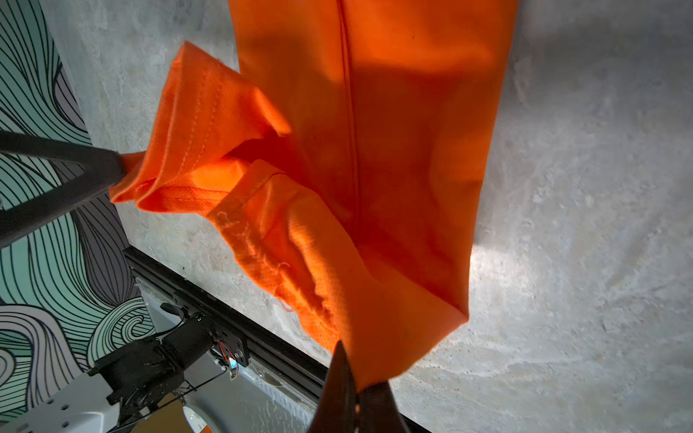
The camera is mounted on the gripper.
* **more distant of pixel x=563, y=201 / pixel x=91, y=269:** pixel x=91, y=269
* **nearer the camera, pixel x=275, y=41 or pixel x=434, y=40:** pixel x=434, y=40
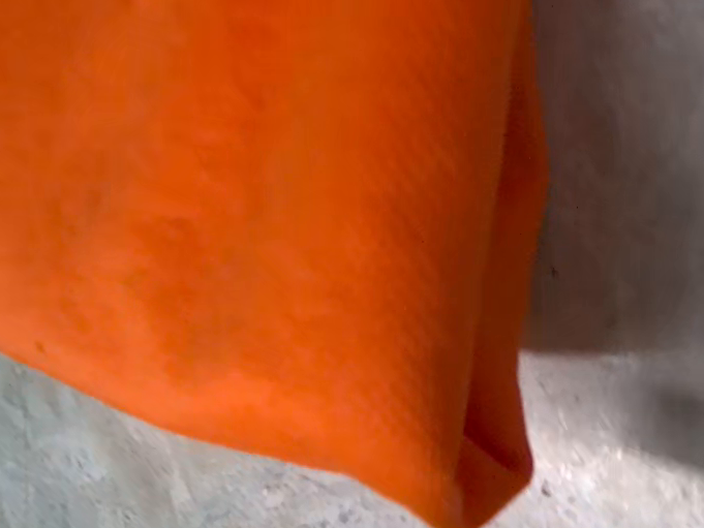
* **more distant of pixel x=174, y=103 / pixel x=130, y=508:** pixel x=130, y=508
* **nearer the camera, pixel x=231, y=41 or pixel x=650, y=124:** pixel x=650, y=124
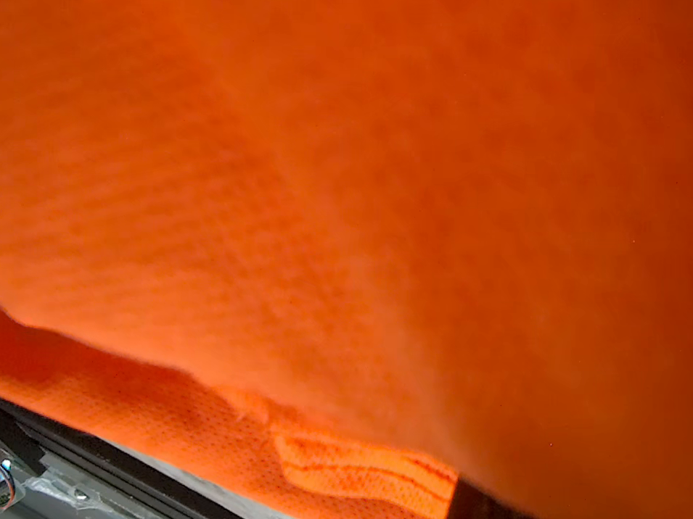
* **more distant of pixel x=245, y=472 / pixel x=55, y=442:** pixel x=55, y=442
